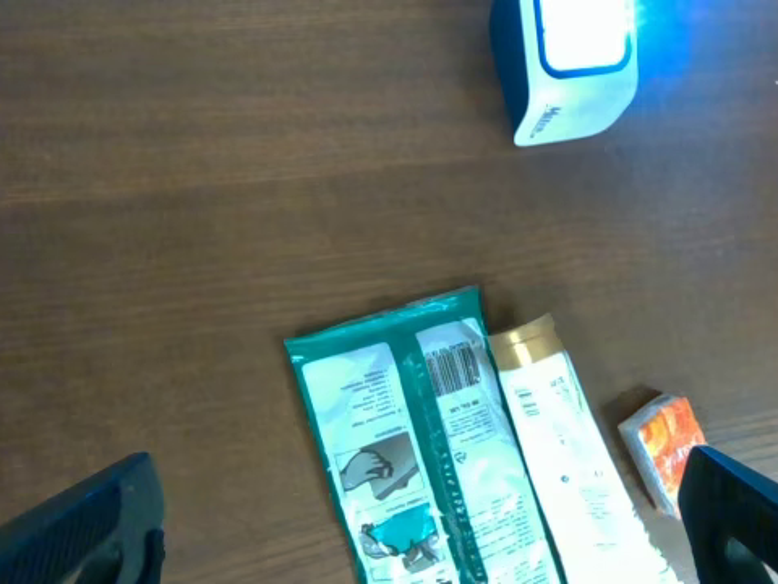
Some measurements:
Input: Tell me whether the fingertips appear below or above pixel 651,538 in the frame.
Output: above
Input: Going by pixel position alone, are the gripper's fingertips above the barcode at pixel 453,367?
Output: no
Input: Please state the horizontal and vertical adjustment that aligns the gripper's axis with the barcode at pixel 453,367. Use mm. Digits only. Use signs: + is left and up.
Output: [-19, -139]
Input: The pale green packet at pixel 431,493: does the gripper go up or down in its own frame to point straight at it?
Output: down
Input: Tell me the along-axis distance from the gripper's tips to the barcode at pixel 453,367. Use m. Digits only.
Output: 0.24
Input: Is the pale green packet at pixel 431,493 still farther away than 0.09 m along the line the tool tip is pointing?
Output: yes
